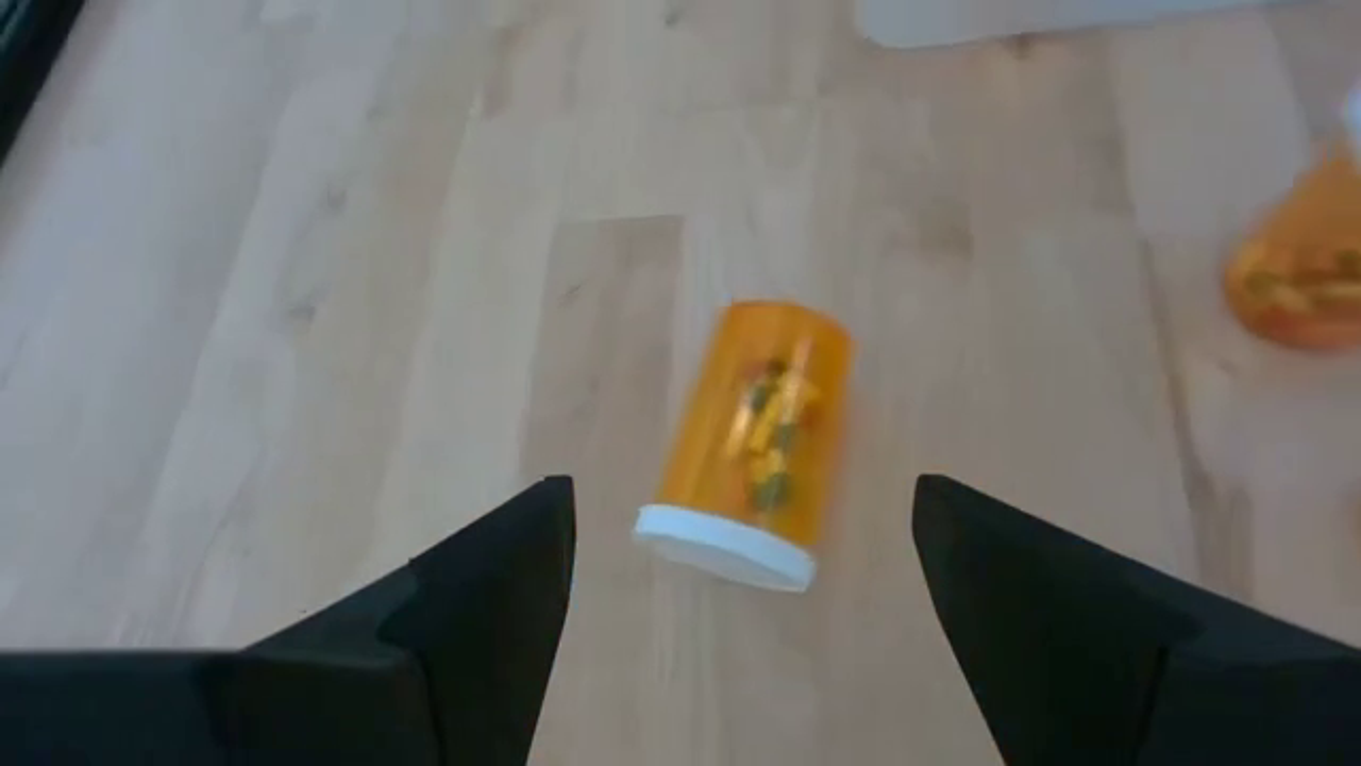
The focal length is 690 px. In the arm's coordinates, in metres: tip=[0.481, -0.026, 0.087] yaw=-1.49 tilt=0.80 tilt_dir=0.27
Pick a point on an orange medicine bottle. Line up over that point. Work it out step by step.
Orange medicine bottle: at (730, 520)
Going straight down, the gripper lands at: (774, 564)
Error right in the picture ~ -0.009 m
Error up in the picture ~ 0.009 m
Picture right, in the arm's axes = (cos(yaw), sin(yaw)) = (cos(-1.49), sin(-1.49)) = (0.081, -0.997)
Picture up, in the arm's axes = (-sin(yaw), cos(yaw)) = (0.997, 0.081)
Move = error right * picture right + error up * picture up = -0.009 * (0.081, -0.997) + 0.009 * (0.997, 0.081) = (0.008, 0.010) m
New position = tip + move = (0.481, -0.026) + (0.008, 0.010) = (0.489, -0.016) m
Distance to move = sqrt(0.008**2 + 0.010**2) = 0.013 m
Already lined up (within 0.02 m)? 0.013 < 0.02, so yes
